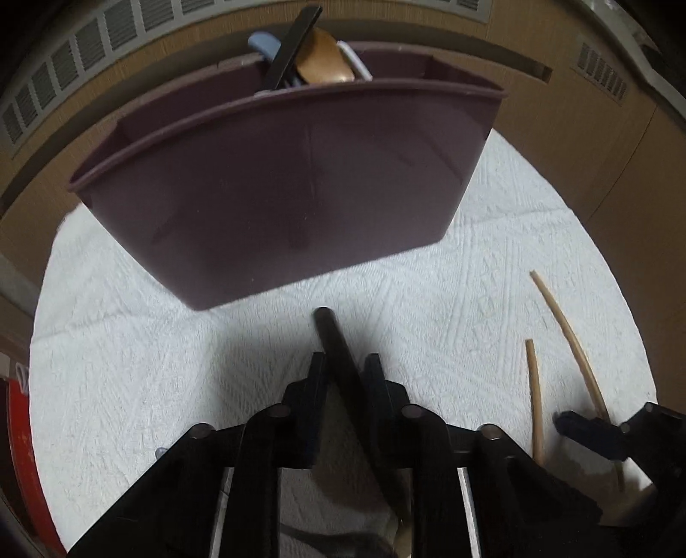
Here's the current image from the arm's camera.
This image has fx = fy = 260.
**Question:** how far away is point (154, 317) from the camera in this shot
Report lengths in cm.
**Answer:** 13.6 cm

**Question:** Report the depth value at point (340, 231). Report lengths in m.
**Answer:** 0.123 m

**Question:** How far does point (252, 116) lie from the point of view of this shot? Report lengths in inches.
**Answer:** 2.4 in

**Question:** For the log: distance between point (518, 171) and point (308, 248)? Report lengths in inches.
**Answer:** 9.5 in

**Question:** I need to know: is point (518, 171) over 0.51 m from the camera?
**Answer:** no

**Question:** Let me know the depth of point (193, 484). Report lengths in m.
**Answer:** 0.046 m

